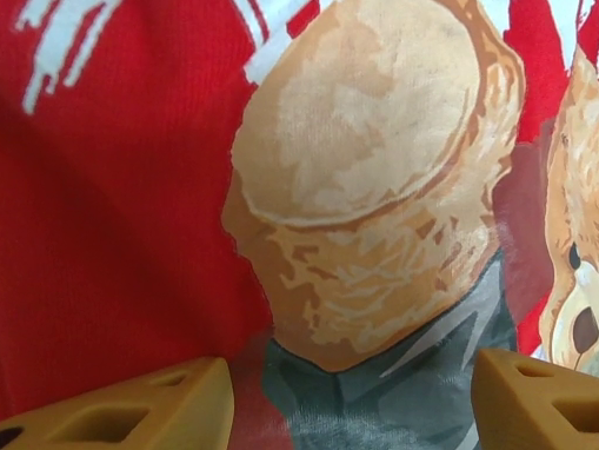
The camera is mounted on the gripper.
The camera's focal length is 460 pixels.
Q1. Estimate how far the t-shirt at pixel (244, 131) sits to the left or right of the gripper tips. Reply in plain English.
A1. Close to 17 millimetres left.

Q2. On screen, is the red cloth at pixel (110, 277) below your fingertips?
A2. No.

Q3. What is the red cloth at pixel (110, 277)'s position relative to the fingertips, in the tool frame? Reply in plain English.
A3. It needs 39 millimetres left, 28 millimetres up and 7 millimetres back.

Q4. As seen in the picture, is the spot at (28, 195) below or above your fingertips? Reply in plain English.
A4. In the picture, the spot at (28, 195) is above the fingertips.

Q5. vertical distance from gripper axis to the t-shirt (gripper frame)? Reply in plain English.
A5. About 49 millimetres up.

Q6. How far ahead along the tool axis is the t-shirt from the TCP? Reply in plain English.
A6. Still 5 millimetres.

